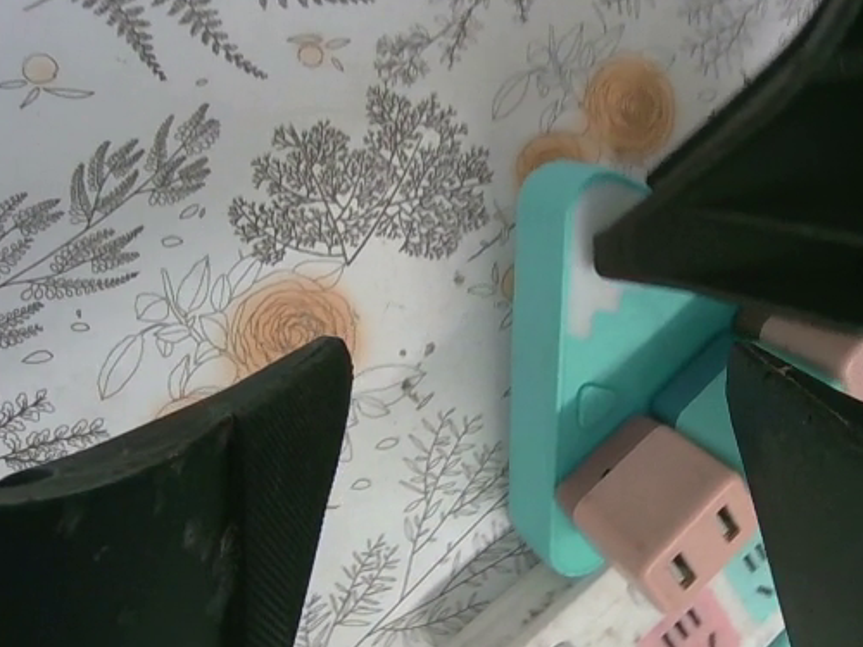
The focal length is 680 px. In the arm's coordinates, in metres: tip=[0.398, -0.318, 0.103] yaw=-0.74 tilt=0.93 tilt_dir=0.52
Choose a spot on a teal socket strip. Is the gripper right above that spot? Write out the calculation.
Teal socket strip: pixel (546, 354)
Going straight down, the gripper lands at: (439, 323)
Gap right in the image: about 0.022 m
Gap up in the image: about -0.007 m
Image right, in the arm's axes = (cos(yaw), sin(yaw)) = (cos(-0.74), sin(-0.74)) = (0.738, -0.674)
Image up, in the arm's axes = (-sin(yaw), cos(yaw)) = (0.674, 0.738)
Move = gap right * image right + gap up * image up = 0.022 * (0.738, -0.674) + (-0.007) * (0.674, 0.738) = (0.012, -0.020) m
New position = tip + move = (0.398, -0.318) + (0.012, -0.020) = (0.410, -0.338) m
Length of the move = sqrt(0.012^2 + (-0.020)^2) = 0.023 m
Lined up (within 0.02 m)? 0.023 >= 0.02, so no
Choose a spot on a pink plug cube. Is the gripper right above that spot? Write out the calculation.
Pink plug cube: pixel (655, 518)
Going straight down, the gripper lands at: (439, 323)
Gap right in the image: about 0.042 m
Gap up in the image: about -0.049 m
Image right, in the arm's axes = (cos(yaw), sin(yaw)) = (cos(-0.74), sin(-0.74)) = (0.738, -0.674)
Image up, in the arm's axes = (-sin(yaw), cos(yaw)) = (0.674, 0.738)
Move = gap right * image right + gap up * image up = 0.042 * (0.738, -0.674) + (-0.049) * (0.674, 0.738) = (-0.002, -0.064) m
New position = tip + move = (0.398, -0.318) + (-0.002, -0.064) = (0.396, -0.382) m
Length of the move = sqrt((-0.002)^2 + (-0.064)^2) = 0.064 m
Lined up (within 0.02 m)? 0.064 >= 0.02, so no
